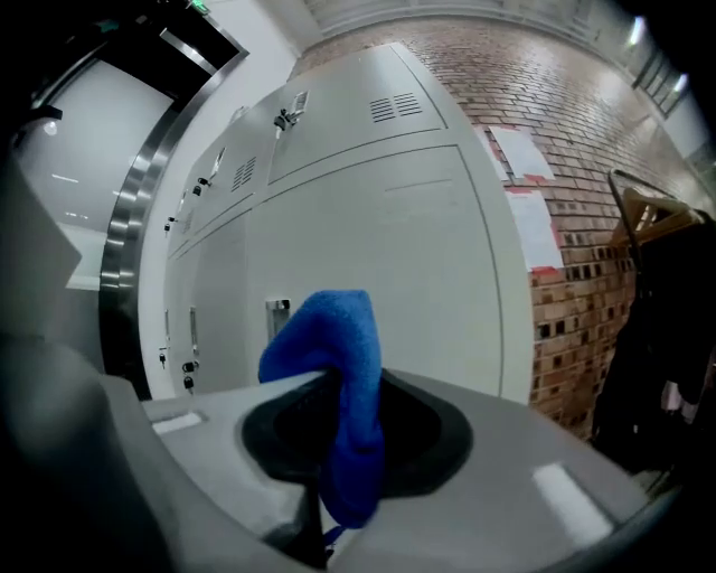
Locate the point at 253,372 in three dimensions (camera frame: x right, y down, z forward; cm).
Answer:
(-15.1, 12.5, 20.2)

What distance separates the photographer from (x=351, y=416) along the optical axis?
3.29 inches

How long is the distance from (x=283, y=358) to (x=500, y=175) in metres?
0.249

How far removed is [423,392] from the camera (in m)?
0.070

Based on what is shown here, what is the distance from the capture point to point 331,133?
0.193m

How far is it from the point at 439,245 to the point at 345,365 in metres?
0.122

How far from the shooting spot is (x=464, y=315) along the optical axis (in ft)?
0.416

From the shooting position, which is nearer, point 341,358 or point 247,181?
point 341,358

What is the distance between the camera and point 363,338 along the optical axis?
94 millimetres

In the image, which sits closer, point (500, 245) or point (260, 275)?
point (500, 245)

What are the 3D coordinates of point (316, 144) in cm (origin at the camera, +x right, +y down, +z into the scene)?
(-6.3, -20.4, 20.0)

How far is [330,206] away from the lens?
0.179 meters

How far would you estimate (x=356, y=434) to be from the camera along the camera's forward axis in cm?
8.0

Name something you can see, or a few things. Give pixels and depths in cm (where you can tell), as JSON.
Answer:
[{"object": "blue cloth", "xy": [357, 360], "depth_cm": 8.9}, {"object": "grey locker door", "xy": [380, 257], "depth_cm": 15.5}, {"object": "brick wall", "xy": [604, 168]}]

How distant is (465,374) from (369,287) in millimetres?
117

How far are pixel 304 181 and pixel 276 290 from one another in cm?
14.6

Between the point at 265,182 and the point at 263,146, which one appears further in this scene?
the point at 263,146

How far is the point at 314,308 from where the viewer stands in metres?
0.097
